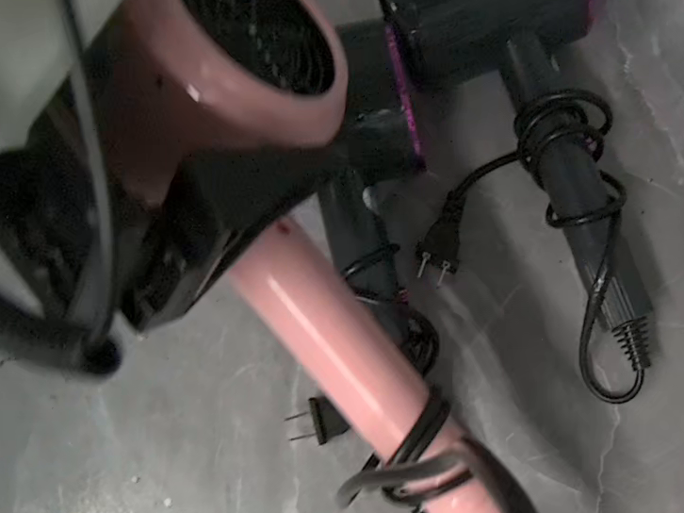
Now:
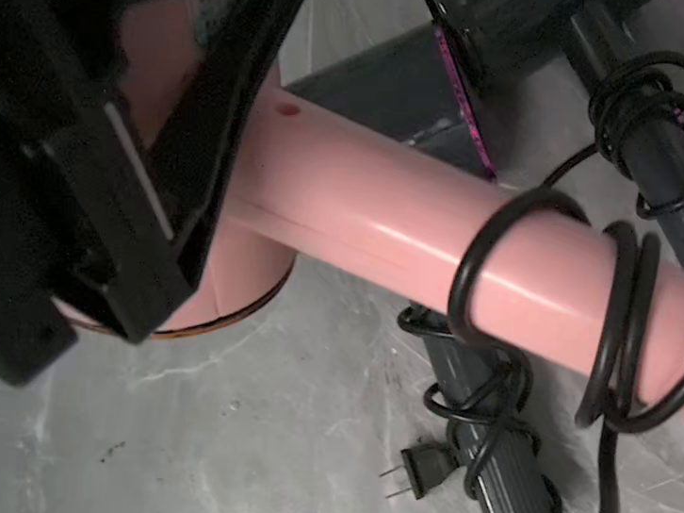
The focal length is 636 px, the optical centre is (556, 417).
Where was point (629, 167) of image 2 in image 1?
[543, 179]
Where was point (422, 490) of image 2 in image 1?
[325, 437]
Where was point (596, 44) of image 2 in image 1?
[526, 70]
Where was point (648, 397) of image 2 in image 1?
moved
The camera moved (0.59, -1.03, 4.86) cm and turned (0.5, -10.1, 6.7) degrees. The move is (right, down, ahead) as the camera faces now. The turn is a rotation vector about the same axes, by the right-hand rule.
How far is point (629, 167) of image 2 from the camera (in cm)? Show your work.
In image 1: (543, 179)
Lens distortion: small, but non-square pixels can throw off triangulation
Estimated depth ~ 32.6 cm
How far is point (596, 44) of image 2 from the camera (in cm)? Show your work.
In image 1: (526, 70)
Lens distortion: small, but non-square pixels can throw off triangulation
Estimated depth ~ 31.3 cm
